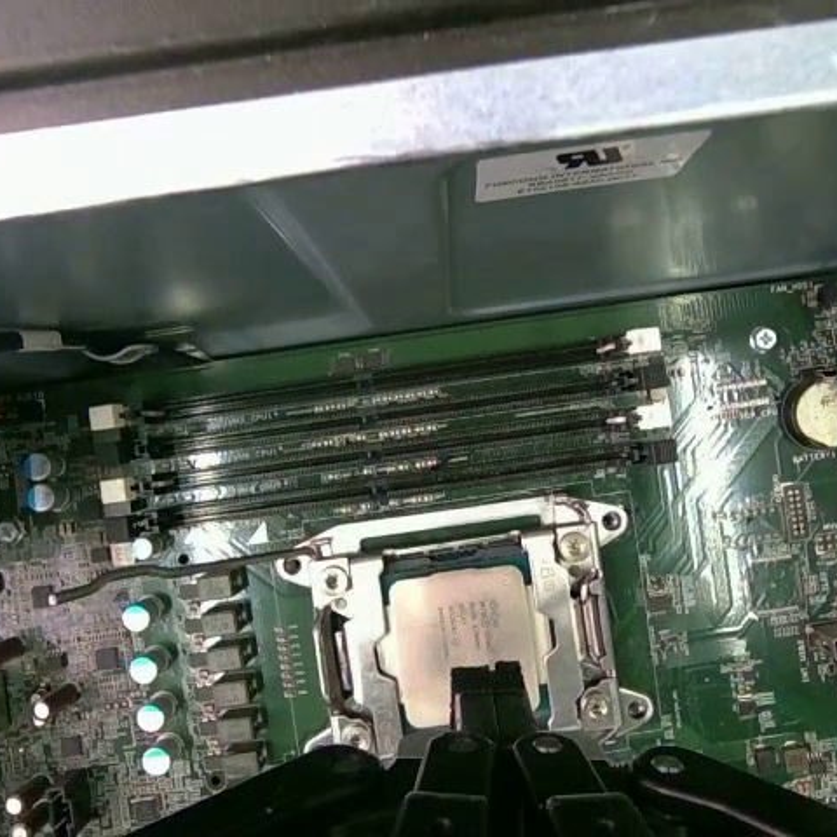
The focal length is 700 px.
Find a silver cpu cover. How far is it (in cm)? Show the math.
Position in the image: (391, 649)
Endpoints: (316, 651), (605, 613)
Apparent size = √((605 − 316)² + (651 − 613)²) = 291 px
True size ≈ 8.3 cm
Distance from the camera = focal length × true size / apparent size = 700 × 8.3 / 291 = 20.0 cm
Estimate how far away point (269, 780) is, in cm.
10.0
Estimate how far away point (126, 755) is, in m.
0.203
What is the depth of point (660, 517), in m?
0.203
